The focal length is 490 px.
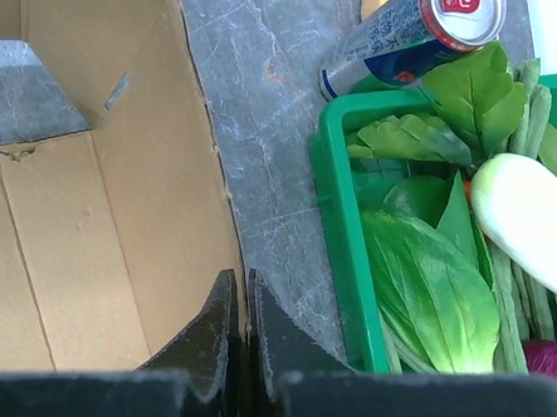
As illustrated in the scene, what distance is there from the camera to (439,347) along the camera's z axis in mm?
335

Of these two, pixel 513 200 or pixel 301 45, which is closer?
pixel 513 200

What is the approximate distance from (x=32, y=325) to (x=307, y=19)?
0.298 metres

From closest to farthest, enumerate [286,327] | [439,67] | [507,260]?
[286,327] < [439,67] < [507,260]

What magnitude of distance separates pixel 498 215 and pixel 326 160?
0.388 ft

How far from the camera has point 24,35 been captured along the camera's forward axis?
290 millimetres

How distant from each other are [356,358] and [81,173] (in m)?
0.230

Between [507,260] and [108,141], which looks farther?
[507,260]

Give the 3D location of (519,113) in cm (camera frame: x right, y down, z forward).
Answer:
(14.2, -5.6, 29.8)

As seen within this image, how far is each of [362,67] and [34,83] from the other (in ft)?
0.705

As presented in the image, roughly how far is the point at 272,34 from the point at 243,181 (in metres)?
0.116

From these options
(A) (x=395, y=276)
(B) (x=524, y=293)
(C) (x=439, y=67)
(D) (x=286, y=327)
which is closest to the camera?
(D) (x=286, y=327)

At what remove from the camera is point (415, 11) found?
0.274 m

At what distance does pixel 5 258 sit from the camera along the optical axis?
29.3 centimetres

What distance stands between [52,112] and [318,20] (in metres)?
0.213

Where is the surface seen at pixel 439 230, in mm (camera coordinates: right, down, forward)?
(101, 14, 315)

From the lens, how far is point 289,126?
14.76 inches

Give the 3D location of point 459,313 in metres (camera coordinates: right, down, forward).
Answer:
(0.118, 0.069, 0.324)

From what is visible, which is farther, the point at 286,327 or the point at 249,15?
the point at 249,15

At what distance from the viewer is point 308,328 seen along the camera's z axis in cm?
36.6

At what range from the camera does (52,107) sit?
315 mm

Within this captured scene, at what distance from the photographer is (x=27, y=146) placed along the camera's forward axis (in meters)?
0.295

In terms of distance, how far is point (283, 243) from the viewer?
365mm
